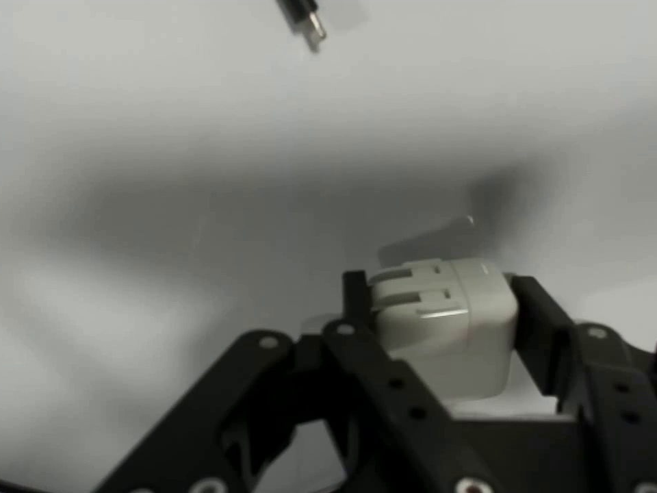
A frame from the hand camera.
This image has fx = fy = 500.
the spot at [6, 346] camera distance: 8 inches.
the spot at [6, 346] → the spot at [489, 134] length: 8 inches.
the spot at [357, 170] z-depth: 6 inches.
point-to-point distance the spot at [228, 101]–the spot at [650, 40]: 5 inches.
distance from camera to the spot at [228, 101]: 6 inches.
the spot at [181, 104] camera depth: 6 inches.
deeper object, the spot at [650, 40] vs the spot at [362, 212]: The spot at [362, 212].
